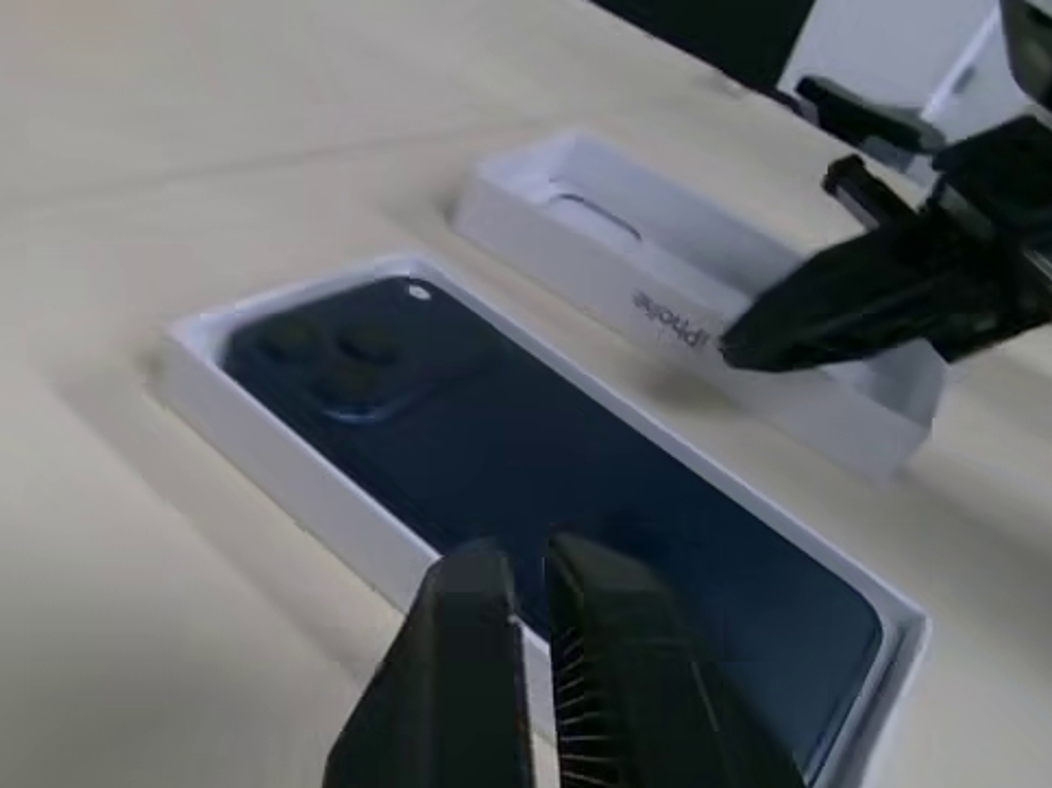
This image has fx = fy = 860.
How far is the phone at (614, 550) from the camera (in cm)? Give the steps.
Physical span: about 16.0 cm
Edge pixels: (285, 312), (846, 718)
Span in the image = sqrt((846 - 285)^2 + (718 - 312)^2) = 693 px
Depth = focal length * physical span / span in the image = 860 * 16.0 / 693 = 19.9 cm
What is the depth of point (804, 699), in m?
0.180
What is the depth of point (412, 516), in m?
0.183
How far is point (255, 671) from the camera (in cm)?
15.9
